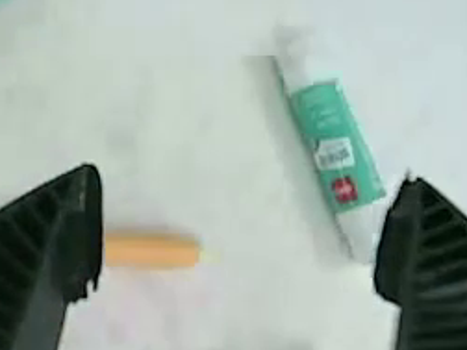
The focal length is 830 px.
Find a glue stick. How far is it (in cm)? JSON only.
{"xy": [351, 186], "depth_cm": 32.0}
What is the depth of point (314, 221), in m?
0.32
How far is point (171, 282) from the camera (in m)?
0.29
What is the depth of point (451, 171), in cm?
34.3
